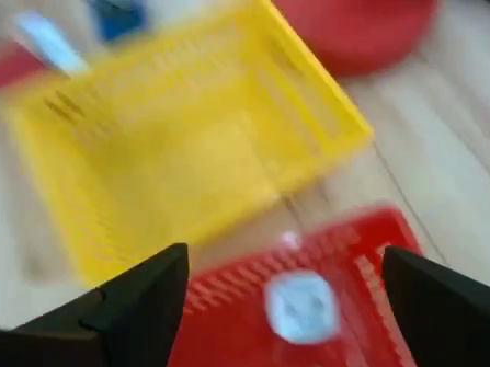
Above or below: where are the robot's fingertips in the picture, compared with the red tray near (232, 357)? Above
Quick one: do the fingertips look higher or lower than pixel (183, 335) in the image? Higher
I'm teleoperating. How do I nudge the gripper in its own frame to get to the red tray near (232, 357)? 0.022 m to the left / 0.091 m down / 0.053 m forward
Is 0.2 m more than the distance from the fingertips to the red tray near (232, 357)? Yep
